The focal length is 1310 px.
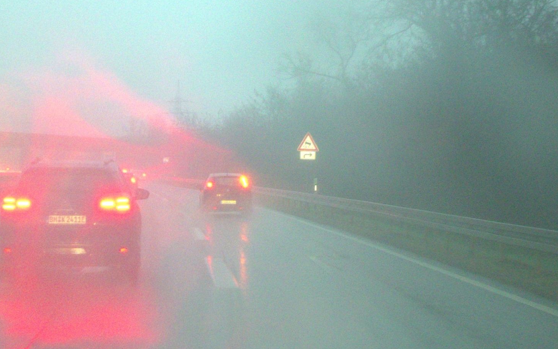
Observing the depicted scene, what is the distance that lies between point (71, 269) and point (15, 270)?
2.23 feet

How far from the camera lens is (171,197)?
16.0 meters

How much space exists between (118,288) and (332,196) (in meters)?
34.9

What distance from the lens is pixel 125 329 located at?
51.8ft

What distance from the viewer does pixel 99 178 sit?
1587 cm

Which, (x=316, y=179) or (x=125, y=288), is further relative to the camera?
(x=316, y=179)

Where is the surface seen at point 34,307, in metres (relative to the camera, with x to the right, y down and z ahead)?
(-2.94, 1.60, 15.74)

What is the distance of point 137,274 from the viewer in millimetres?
15963

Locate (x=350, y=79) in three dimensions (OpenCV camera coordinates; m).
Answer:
(2.73, -3.63, 50.37)

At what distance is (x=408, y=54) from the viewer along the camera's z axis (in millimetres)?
50150

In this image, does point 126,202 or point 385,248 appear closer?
point 126,202

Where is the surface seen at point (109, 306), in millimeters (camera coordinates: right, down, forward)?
(-2045, 1584, 15789)

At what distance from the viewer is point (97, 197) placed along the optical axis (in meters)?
15.8

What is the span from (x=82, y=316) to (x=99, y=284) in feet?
1.44

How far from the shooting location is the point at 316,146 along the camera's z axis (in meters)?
50.5

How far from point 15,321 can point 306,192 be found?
35202mm

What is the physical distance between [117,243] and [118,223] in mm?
250

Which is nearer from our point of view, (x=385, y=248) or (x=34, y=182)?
(x=34, y=182)

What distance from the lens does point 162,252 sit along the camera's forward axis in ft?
52.5

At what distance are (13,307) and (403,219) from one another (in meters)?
35.5

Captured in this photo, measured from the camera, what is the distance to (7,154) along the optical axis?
15.7 metres
